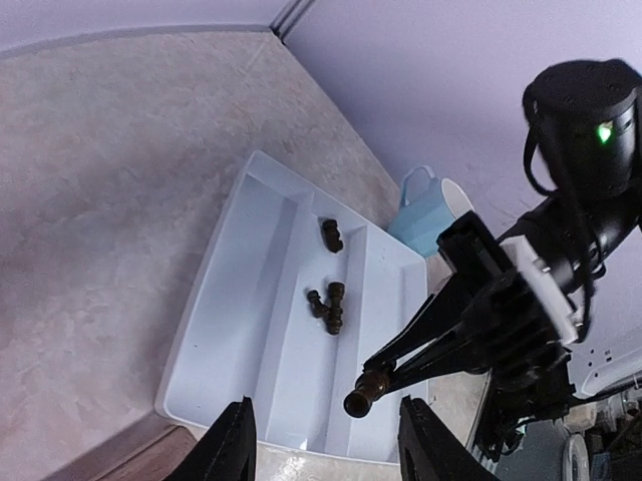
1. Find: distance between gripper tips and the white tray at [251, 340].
About 0.213 metres
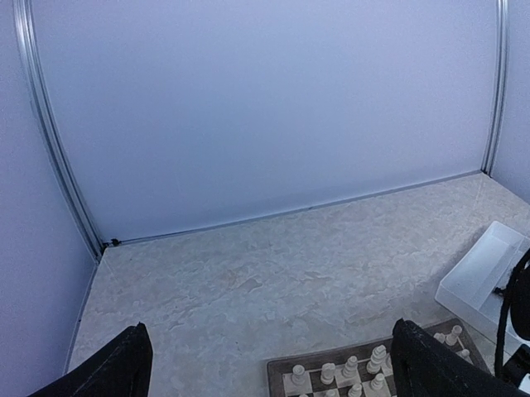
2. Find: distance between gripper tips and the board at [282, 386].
About 0.281 metres
